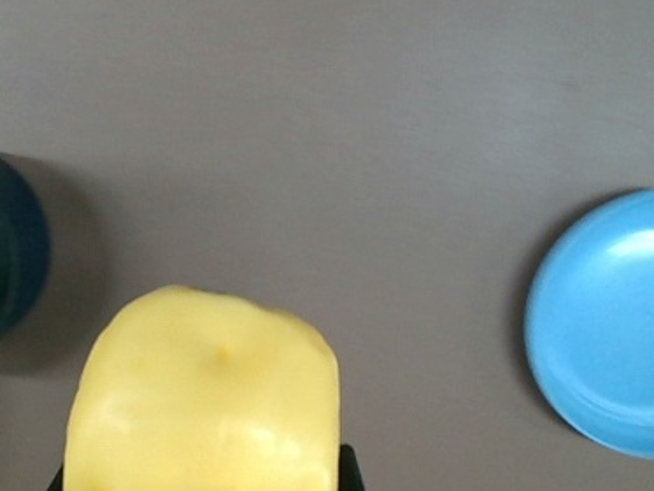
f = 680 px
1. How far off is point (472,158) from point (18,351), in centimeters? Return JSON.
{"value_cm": 38.0}
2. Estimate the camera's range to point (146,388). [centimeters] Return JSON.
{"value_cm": 12.8}
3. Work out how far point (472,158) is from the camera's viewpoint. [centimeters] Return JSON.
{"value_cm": 50.8}
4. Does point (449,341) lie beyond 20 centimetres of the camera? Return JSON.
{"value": true}
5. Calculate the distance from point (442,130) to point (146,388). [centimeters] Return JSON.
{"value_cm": 41.0}
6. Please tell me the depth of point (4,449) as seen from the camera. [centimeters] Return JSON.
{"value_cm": 52.8}
